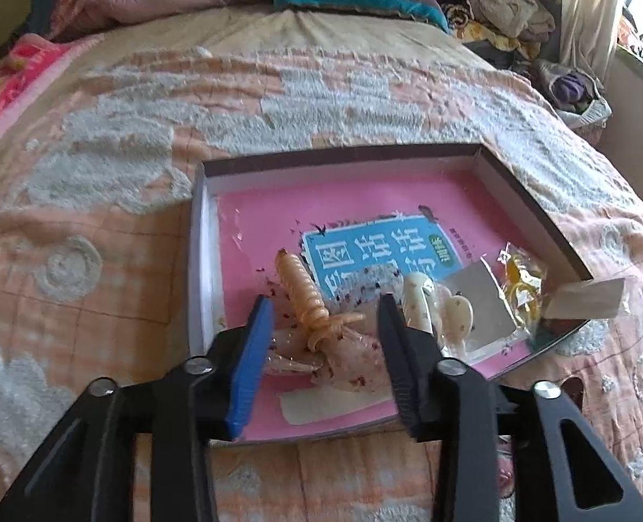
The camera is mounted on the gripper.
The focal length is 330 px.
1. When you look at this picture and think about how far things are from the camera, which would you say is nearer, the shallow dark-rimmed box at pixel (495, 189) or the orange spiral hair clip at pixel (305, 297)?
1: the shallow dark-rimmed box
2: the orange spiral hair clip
2: the orange spiral hair clip
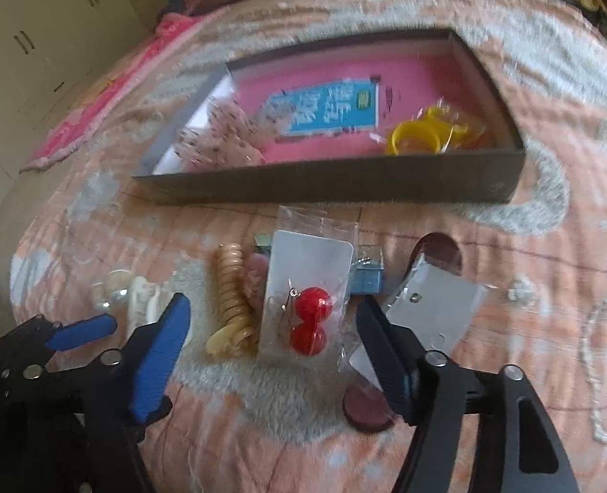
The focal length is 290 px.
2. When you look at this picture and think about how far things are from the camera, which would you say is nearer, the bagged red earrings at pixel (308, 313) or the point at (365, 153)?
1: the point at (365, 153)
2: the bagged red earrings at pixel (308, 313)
2: the bagged red earrings at pixel (308, 313)
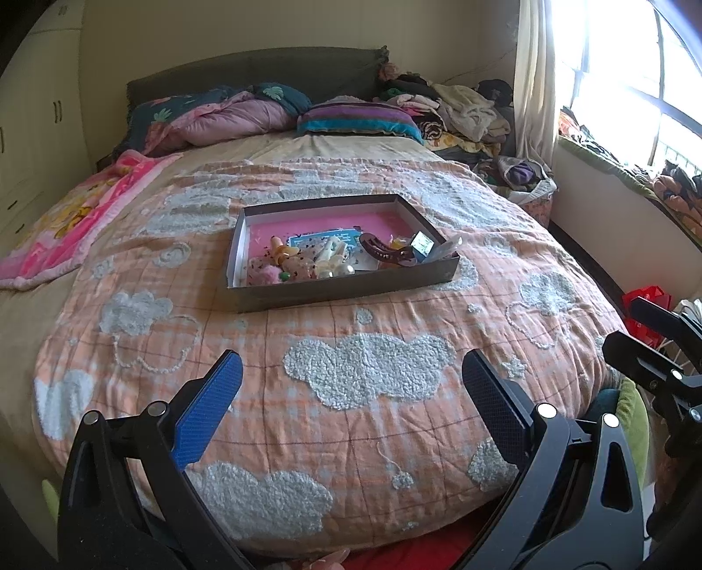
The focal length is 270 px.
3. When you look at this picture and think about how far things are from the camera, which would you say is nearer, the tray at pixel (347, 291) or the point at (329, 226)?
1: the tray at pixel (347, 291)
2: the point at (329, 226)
1: the tray at pixel (347, 291)
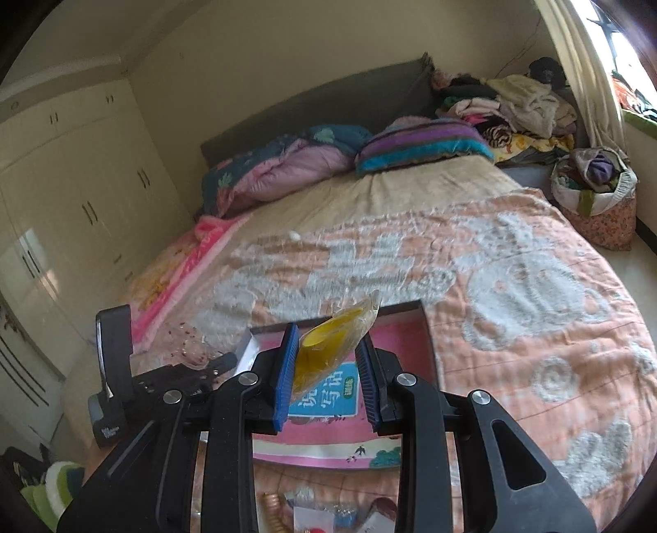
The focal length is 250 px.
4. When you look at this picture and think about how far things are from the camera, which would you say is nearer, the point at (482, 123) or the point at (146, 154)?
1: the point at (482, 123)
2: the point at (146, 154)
1: the point at (482, 123)
